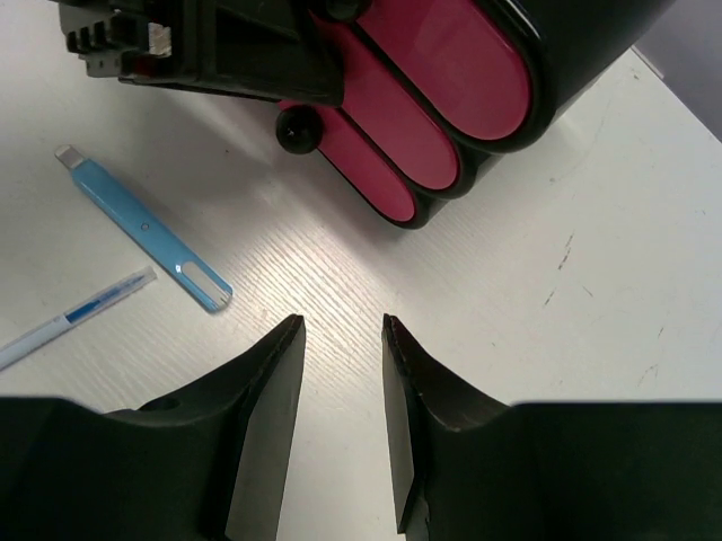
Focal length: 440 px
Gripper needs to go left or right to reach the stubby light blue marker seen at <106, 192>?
Left.
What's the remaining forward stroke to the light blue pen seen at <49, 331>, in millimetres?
51 mm.
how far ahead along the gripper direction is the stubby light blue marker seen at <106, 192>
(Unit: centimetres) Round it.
13 cm.
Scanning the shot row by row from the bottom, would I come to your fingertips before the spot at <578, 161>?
Yes.
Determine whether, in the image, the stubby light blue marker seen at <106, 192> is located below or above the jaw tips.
Above.
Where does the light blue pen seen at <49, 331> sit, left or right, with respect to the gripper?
Left.
